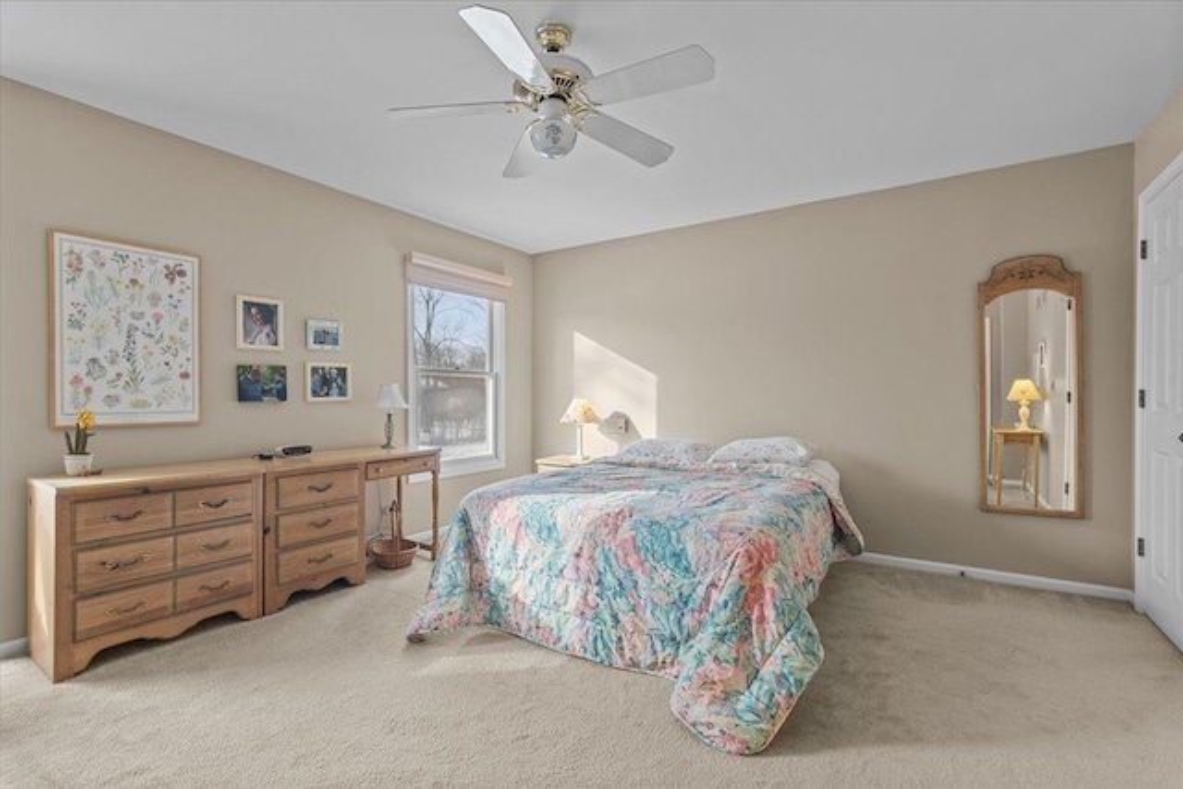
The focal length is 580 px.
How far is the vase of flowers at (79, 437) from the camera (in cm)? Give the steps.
Endpoints: (81, 410), (76, 476)
Actual span ≈ 29.8 cm
Apparent span = √((81 - 76)² + (476 - 410)²) = 66 px
Distance from the camera = focal length × actual span / apparent span = 580 × 29.8 / 66 = 261.9 cm
